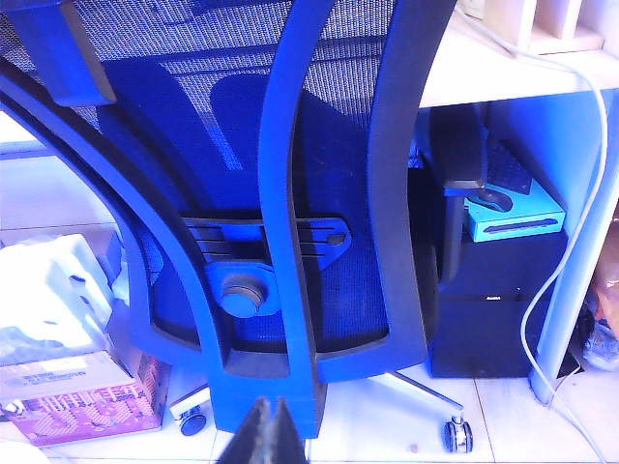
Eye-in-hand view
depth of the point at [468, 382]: 44.8 inches
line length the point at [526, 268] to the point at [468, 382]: 15.9 inches
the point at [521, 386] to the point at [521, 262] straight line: 16.5 inches
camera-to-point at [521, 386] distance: 43.8 inches
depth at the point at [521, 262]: 34.6 inches
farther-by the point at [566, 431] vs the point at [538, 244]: 6.5 inches
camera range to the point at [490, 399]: 43.1 inches
